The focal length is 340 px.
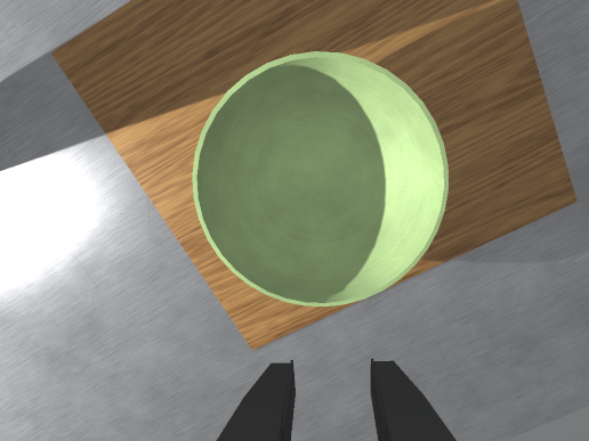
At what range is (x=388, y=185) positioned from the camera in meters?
0.27

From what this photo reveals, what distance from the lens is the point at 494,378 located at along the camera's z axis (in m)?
0.32

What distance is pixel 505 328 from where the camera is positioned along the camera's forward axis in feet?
1.01

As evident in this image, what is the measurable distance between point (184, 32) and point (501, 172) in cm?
27.0

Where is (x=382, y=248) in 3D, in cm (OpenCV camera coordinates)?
(7.0, 2.3, 26.1)

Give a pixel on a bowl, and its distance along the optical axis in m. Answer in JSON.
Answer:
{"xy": [320, 179], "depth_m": 0.279}

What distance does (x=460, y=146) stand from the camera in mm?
268

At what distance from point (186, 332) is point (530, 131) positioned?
0.35 metres

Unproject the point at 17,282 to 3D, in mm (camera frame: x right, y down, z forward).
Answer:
(-252, 57, 330)

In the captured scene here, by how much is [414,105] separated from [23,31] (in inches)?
11.43

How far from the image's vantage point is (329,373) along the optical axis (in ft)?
1.10

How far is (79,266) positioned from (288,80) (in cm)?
25.1

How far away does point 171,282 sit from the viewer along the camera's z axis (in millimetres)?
320

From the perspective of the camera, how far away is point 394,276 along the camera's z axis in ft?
0.77

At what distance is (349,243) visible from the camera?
279 mm
